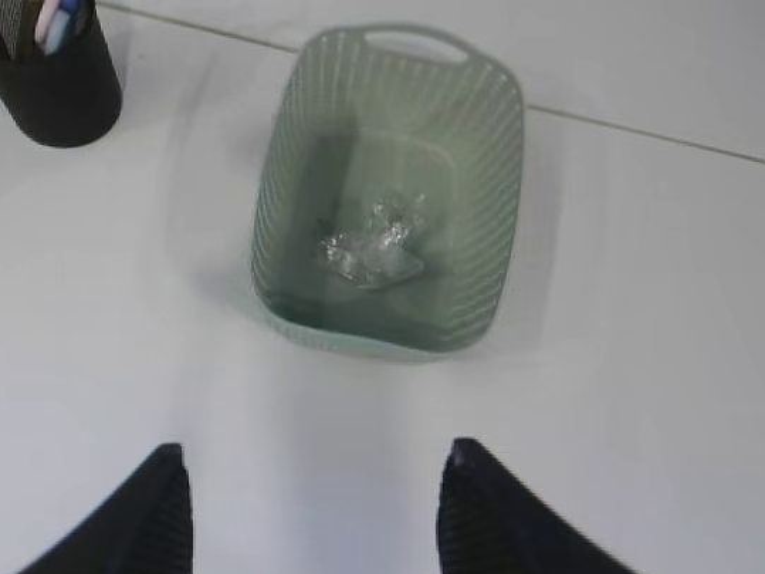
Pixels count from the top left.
What direction, left or right, puts the gripper in line with the pen holder near (63,98)?
[1] left [2] right
1
After a 60 cm push forward along its pointing axis, is the end effector still shy of the pen holder near (63,98)?
[1] Yes [2] No
2
